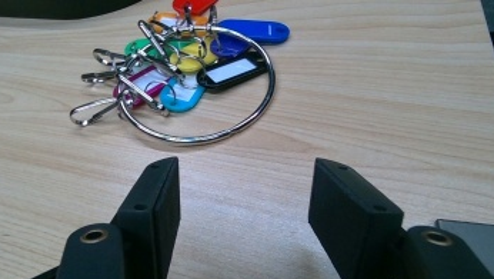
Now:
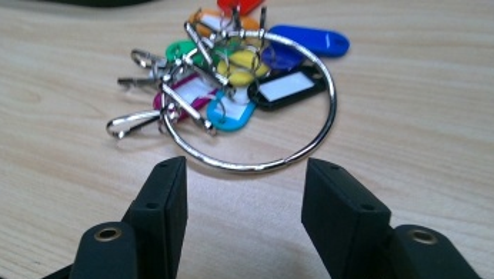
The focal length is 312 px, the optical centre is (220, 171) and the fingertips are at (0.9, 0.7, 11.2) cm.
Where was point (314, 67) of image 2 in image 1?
[257, 53]
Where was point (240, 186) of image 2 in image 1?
[189, 156]
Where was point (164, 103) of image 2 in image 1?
[120, 90]
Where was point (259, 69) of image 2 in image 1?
[206, 57]
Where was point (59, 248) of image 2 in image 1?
[27, 221]
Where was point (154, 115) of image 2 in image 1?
[113, 101]
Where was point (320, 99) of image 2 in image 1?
[262, 79]
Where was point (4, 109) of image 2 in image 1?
out of view
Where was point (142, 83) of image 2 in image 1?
[104, 78]
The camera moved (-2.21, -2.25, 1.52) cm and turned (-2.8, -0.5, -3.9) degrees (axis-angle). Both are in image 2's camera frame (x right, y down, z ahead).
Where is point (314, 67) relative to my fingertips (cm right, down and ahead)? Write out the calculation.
In image 1: (257, 53)
Lens distortion: small
Corrected for the turn = (257, 53) rotated by (2.8, 0.5, 3.9) degrees = (269, 38)
Shift in x = 269 − 314 = -45 px
Pixels from centre = 269 − 220 = 49 px
Depth = (focal length × move right − pixels from centre × move ahead) / shift = (312 × (-2.21) − 49 × 1.52) / (-45) = (-689.52 − 74.48) / (-45) = -764 / (-45) = 17.0 cm
Right of the camera = (x − centre x) × depth / focal length = (314 − 220) × 17.0 / 312 = 5.1 cm
Down from the camera = (y − centre y) × depth / focal length = (67 − 171) × 17.0 / 312 = -5.7 cm
Offset = (right, down, depth) − fingertips = (5.1, -5.7, 17.0) − (0.9, 0.7, 11.2) = (4.2, -6.4, 5.8) cm
Would the fingertips close on that exact spot? no
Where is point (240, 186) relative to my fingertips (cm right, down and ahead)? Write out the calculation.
In image 1: (189, 156)
Lens distortion: small
Corrected for the turn = (189, 156) rotated by (2.8, 0.5, 3.9) degrees = (193, 139)
Shift in x = 193 − 240 = -47 px
Pixels from centre = 193 − 220 = -27 px
Depth = (focal length × move right − pixels from centre × move ahead) / shift = (312 × (-2.21) − (-27) × 1.52) / (-47) = (-689.52 − (-41.04)) / (-47) = -648.48 / (-47) = 13.8 cm
Right of the camera = (x − centre x) × depth / focal length = (240 − 220) × 13.8 / 312 = 0.9 cm
Down from the camera = (y − centre y) × depth / focal length = (186 − 171) × 13.8 / 312 = 0.7 cm
Offset = (right, down, depth) − fingertips = (0.9, 0.7, 13.8) − (0.9, 0.7, 11.2) = (0.0, 0.0, 2.6) cm
Would the fingertips close on that exact spot? no
